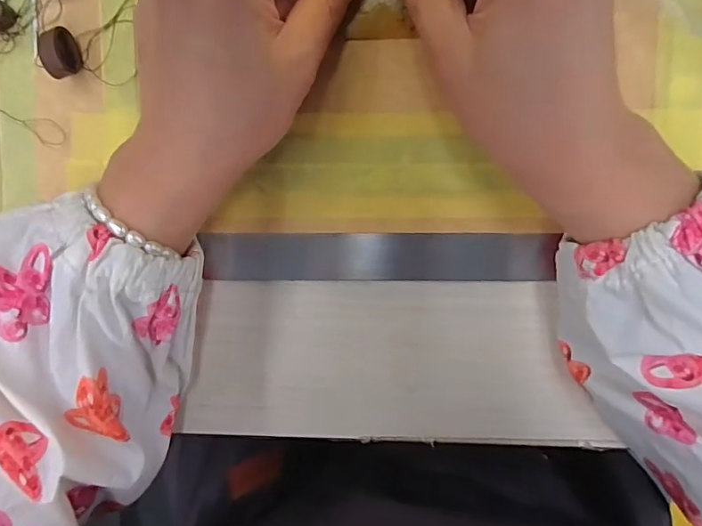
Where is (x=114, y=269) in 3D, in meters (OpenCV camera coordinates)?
(-0.084, 0.002, 0.172)

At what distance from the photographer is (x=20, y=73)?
21.8 cm

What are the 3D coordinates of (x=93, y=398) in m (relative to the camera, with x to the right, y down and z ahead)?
(-0.092, 0.048, 0.175)

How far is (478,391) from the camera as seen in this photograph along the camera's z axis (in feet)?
0.795

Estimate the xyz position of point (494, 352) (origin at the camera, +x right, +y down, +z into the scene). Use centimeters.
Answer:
(6.6, 4.1, 24.0)

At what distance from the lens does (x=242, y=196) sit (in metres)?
0.227

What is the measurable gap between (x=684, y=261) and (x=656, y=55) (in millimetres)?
103

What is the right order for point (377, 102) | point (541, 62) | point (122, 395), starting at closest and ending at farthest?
point (541, 62), point (122, 395), point (377, 102)

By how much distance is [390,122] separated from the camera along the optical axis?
0.734ft

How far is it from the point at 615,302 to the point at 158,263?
165 mm

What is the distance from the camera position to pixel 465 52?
0.178 metres

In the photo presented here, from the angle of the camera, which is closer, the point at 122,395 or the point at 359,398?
the point at 122,395

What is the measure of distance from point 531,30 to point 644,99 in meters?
0.096

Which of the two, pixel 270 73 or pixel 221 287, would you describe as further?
pixel 221 287

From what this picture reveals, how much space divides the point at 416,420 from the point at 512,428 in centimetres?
4.5

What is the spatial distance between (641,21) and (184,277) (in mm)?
220

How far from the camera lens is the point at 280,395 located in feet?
0.795

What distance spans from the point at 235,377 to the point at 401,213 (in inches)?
4.42

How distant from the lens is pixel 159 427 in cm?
21.6

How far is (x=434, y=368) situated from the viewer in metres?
0.242

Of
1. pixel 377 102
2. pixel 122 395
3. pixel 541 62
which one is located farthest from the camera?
pixel 377 102

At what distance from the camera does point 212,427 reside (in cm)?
24.6
